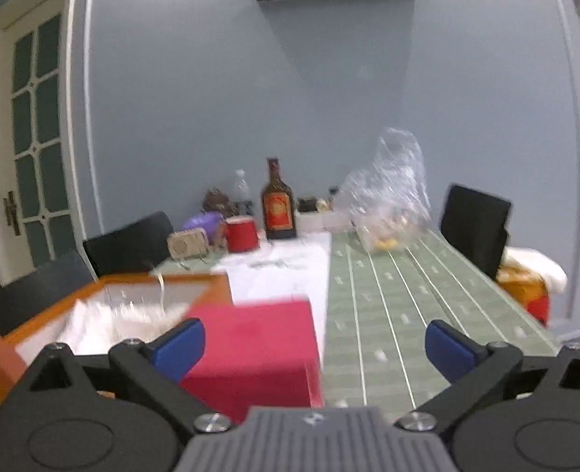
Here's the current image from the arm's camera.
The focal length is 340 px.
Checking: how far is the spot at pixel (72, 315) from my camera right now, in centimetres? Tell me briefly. About 36.0 centimetres from the camera.
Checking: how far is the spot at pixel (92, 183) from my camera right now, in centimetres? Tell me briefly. About 127.6 centimetres from the camera.
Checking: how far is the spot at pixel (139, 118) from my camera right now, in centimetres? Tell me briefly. About 120.2 centimetres from the camera.
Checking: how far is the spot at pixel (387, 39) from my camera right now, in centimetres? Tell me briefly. About 105.3 centimetres from the camera.
